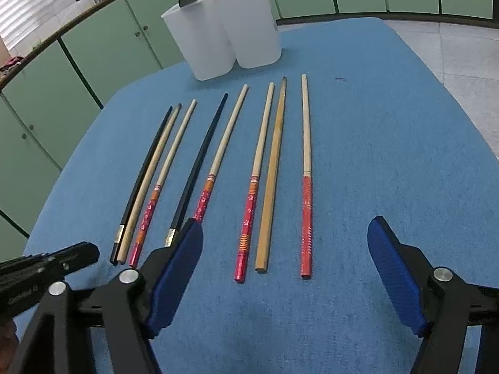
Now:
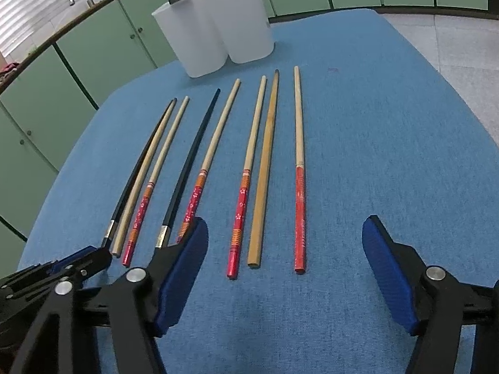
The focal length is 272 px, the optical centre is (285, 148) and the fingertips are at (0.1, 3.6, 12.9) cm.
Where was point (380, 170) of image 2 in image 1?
[386, 180]
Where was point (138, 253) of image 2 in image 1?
[144, 255]
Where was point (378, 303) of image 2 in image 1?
[381, 308]
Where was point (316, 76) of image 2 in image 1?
[324, 84]
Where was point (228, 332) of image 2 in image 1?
[236, 334]
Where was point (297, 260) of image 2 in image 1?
[303, 265]
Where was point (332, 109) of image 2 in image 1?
[339, 118]
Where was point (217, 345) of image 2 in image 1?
[224, 346]
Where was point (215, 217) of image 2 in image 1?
[223, 222]
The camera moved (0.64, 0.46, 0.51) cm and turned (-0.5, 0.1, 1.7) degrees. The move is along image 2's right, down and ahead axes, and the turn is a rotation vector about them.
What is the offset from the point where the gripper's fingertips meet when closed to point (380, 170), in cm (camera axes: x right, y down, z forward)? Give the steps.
In image 1: (386, 180)
Lens distortion: small
With the camera's turn undone = (386, 180) rotated by (0.5, -0.1, -1.7) degrees = (386, 175)
Parallax in x = 386 − 380 = 6 px, too small to triangulate
Depth by eye ≈ 18.7 cm
Right of the camera ≈ 6.8 cm
Down from the camera ≈ 1.5 cm
Offset = (right, down, depth) − fingertips = (6.8, 1.5, 18.7) − (0.1, 3.6, 12.9) = (6.7, -2.1, 5.8) cm
Would closing now pinch that exact spot? no
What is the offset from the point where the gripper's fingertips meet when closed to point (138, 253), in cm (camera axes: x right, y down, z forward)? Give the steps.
In image 1: (144, 255)
Lens distortion: too large to triangulate
Depth by eye ≈ 19.4 cm
Right of the camera ≈ -12.5 cm
Down from the camera ≈ 8.9 cm
Offset = (right, down, depth) − fingertips = (-12.5, 8.9, 19.4) − (0.1, 3.6, 12.9) = (-12.6, 5.3, 6.5) cm
Would closing now pinch that exact spot? no
